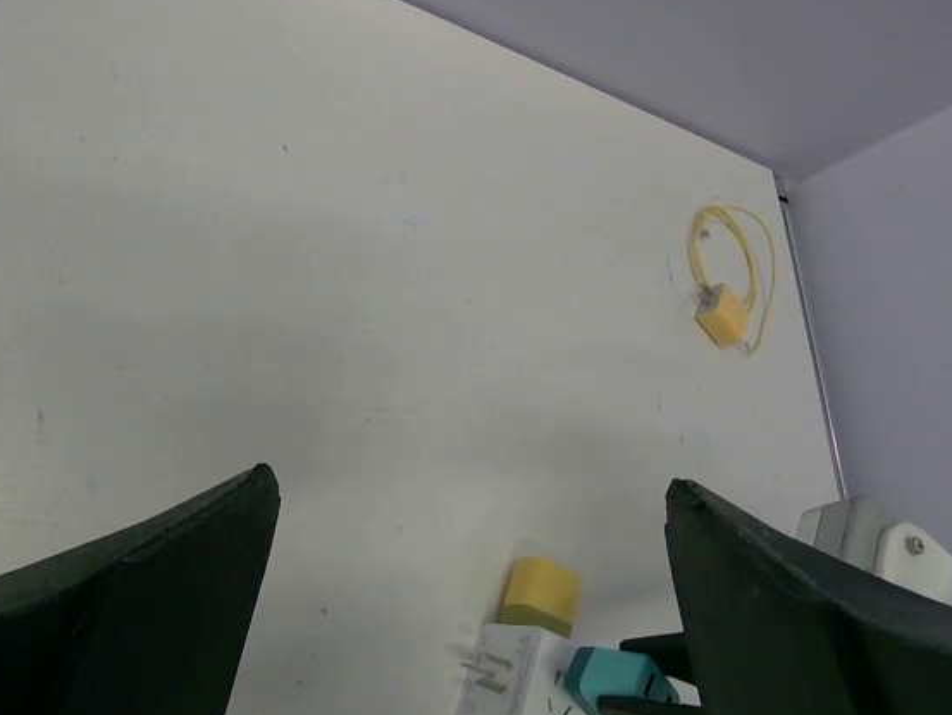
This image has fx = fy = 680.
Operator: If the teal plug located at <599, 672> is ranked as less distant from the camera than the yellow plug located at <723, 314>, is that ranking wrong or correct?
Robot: Correct.
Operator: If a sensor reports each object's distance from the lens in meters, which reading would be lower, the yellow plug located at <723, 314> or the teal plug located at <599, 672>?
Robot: The teal plug.
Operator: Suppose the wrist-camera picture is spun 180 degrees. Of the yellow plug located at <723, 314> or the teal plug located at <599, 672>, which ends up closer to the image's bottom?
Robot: The yellow plug.
